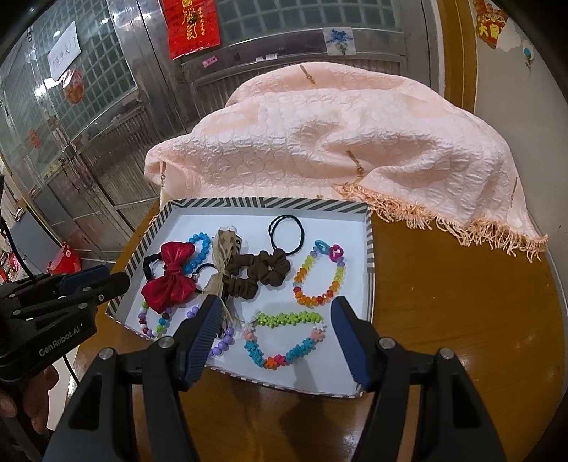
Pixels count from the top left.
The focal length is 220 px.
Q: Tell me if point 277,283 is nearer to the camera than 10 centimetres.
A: no
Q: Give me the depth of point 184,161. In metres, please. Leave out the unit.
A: 0.386
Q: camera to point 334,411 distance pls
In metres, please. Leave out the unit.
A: 0.154
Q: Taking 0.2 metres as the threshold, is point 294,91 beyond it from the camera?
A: yes
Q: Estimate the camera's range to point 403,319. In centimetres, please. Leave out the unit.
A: 19.5
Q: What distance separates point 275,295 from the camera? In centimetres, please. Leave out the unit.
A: 24.5
